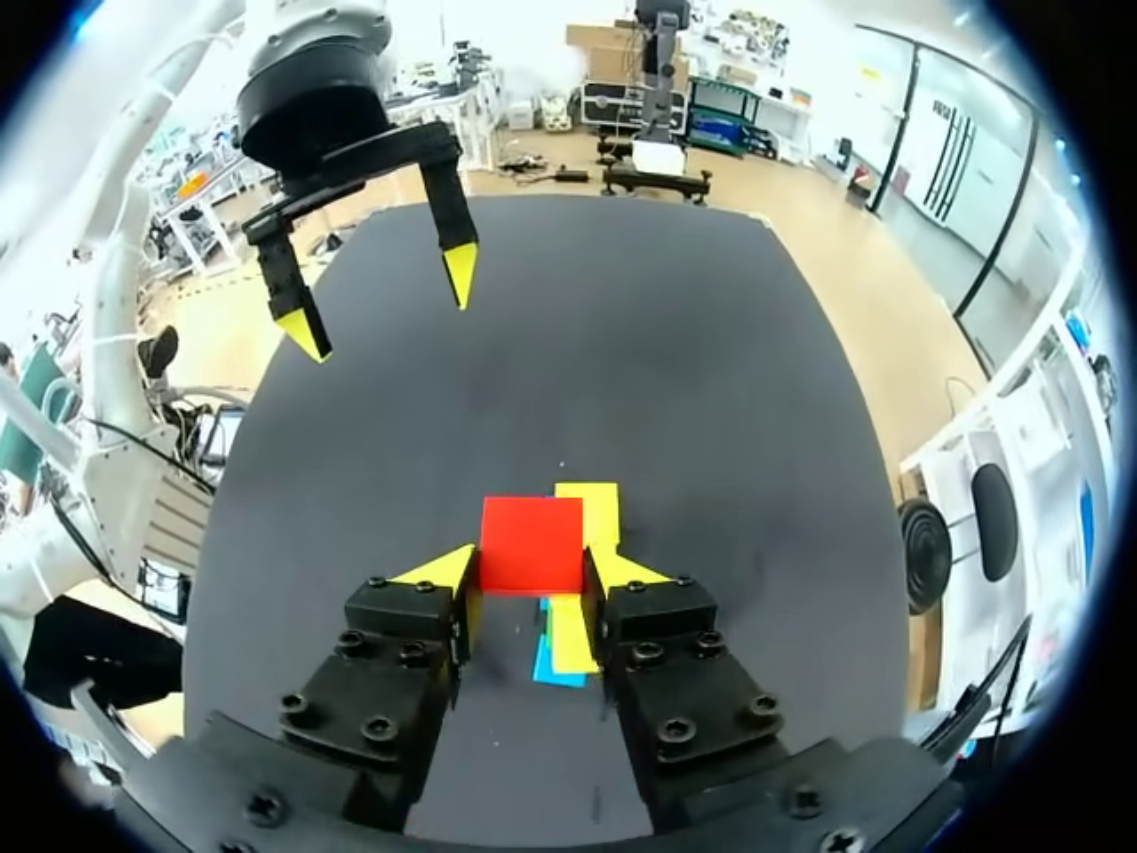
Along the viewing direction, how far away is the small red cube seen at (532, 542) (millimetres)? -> 103 mm
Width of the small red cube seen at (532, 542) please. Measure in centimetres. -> 2.9 cm
